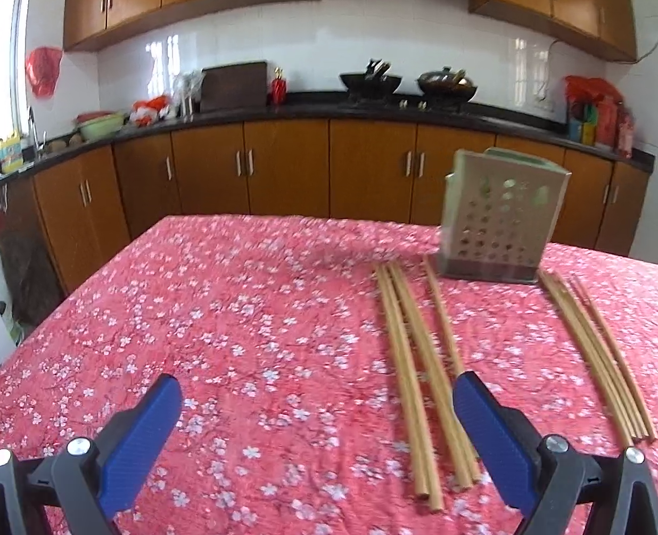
How far into the scene is pixel 303,264, counting from the camera in cm?
=> 37.9 cm
How far into the scene is pixel 411,432, counting from the camera in cm?
=> 18.5 cm
How far into the scene is pixel 188,273, counting from the camera in cm?
=> 35.9 cm
How far into the scene is pixel 237,87, counting from the camera in cm?
=> 170.2 cm
How far into the scene is pixel 588,285, counting from the camera in cm?
=> 35.2 cm
How far into the scene is pixel 581,318, counting from the camera in cm?
=> 28.0 cm
how about pixel 435,90, is it farther than 200 cm from the camera
(yes/no)
=> no
